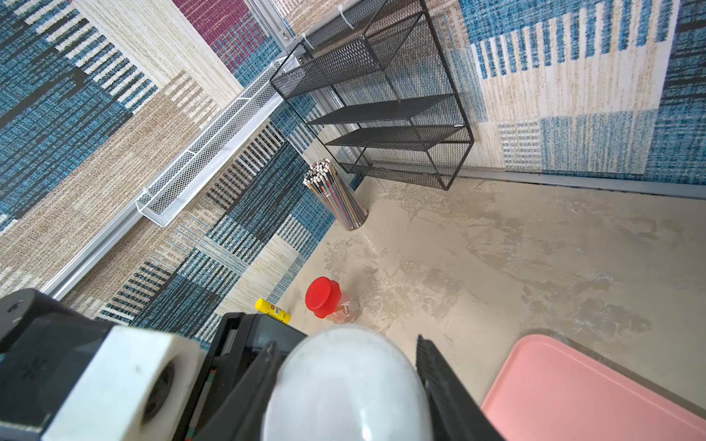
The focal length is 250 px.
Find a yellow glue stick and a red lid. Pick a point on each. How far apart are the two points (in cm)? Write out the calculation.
Yellow glue stick: pixel (263, 305), depth ~ 59.0 cm
Red lid: pixel (322, 299), depth ~ 47.4 cm
Gap in the image plane ~ 16.1 cm
Depth gap = 59.0 - 47.4 = 11.6 cm
Distance = sqrt(gap in the image plane**2 + depth gap**2) = sqrt(16.1**2 + 11.6**2) = 19.8 cm
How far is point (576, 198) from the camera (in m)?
0.42
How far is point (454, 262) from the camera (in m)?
0.48
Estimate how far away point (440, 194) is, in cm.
59.6
